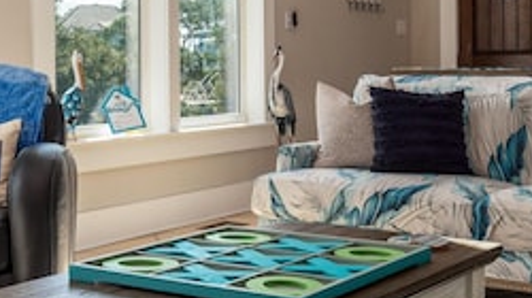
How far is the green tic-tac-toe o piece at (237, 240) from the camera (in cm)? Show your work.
Endpoints: (204, 238), (272, 238)
Physical span ≈ 16.1 cm
Apparent span = 272 - 204 = 68 px
Focal length ≈ 950 px
Distance = focal length × physical span / apparent span = 950 × 16.1 / 68 = 224.9 cm
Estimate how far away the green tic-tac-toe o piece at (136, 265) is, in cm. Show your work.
Endpoints: (102, 264), (181, 264)
Physical span ≈ 16.3 cm
Apparent span = 181 - 102 = 79 px
Distance = focal length × physical span / apparent span = 950 × 16.3 / 79 = 196.0 cm
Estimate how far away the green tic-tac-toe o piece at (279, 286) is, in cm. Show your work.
Endpoints: (246, 281), (321, 289)
Physical span ≈ 14.1 cm
Apparent span = √((321 - 246)² + (289 - 281)²) = 75 px
Distance = focal length × physical span / apparent span = 950 × 14.1 / 75 = 178.6 cm
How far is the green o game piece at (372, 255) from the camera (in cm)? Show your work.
Endpoints: (336, 250), (404, 255)
Physical span ≈ 14.8 cm
Apparent span = √((404 - 336)² + (255 - 250)²) = 68 px
Distance = focal length × physical span / apparent span = 950 × 14.8 / 68 = 206.8 cm
